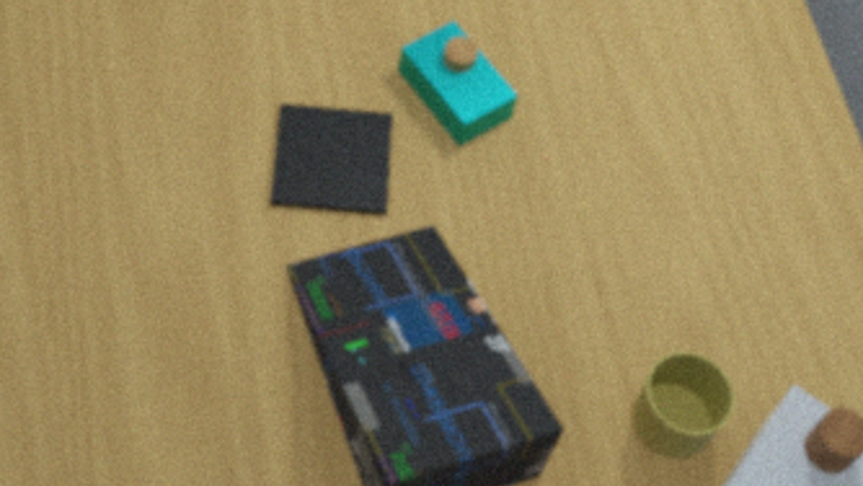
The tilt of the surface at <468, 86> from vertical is 89°.
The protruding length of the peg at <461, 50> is 0.010 m.
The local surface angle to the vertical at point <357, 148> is 90°.
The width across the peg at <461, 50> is 0.022 m.
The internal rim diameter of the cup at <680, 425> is 0.048 m.
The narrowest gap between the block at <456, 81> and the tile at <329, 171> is 0.025 m.
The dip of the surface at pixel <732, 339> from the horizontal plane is 0°.
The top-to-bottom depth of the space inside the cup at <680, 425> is 0.041 m.
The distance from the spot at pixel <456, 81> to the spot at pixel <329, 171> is 0.104 m.
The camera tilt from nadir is 29°.
